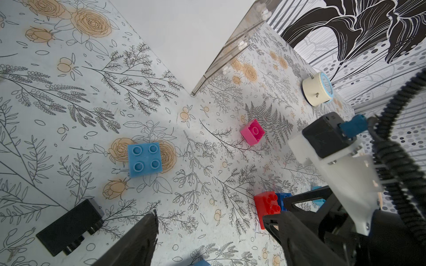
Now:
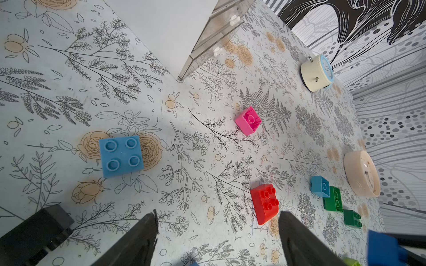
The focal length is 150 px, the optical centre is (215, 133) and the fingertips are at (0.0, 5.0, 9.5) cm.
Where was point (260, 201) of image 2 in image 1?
[263, 207]
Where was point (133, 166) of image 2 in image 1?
[154, 168]
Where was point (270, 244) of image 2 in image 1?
[272, 249]
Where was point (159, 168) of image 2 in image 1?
[173, 172]
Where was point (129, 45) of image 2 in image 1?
[152, 64]
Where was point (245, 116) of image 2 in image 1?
[250, 127]
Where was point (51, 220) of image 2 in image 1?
[87, 211]
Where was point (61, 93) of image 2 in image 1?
[97, 105]
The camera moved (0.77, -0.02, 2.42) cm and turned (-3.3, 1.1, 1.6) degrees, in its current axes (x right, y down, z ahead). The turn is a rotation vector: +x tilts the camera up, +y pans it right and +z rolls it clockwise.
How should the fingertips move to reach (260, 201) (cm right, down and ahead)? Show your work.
Same point in image 1: (263, 207)
Lens distortion: small
Without the rotation = (263, 207) rotated by (3.3, -1.1, -1.6) degrees = (261, 195)
Disparity in y = 195 - 201 = -6 px, too small to triangulate
Estimated depth: about 21.4 cm
Right of the camera: about 6.4 cm
Down from the camera: about 9.1 cm
From the fingertips = (right, down, depth) - fingertips = (6.4, 9.1, 21.4) - (0.0, 5.0, 9.5) = (6.4, 4.1, 11.9) cm
Would closing now pinch that exact spot? no
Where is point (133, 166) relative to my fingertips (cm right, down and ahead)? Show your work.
Same point in image 1: (154, 168)
Lens distortion: small
Without the rotation = (154, 168) rotated by (3.3, -1.1, -1.6) degrees = (152, 161)
Disparity in x = 152 - 133 = 19 px
Pixels from centre = 152 - 215 = -63 px
Depth = (focal length * move right - pixels from centre * move ahead) / disparity = (150 * 0.77 - (-63) * 2.42) / 19 = (115.5 - (-152.46)) / 19 = 267.96 / 19 = 14.1 cm
Right of the camera: about -7.7 cm
Down from the camera: about 2.9 cm
From the fingertips = (right, down, depth) - fingertips = (-7.7, 2.9, 14.1) - (0.0, 5.0, 9.5) = (-7.7, -2.1, 4.6) cm
Would closing now pinch that exact spot? no
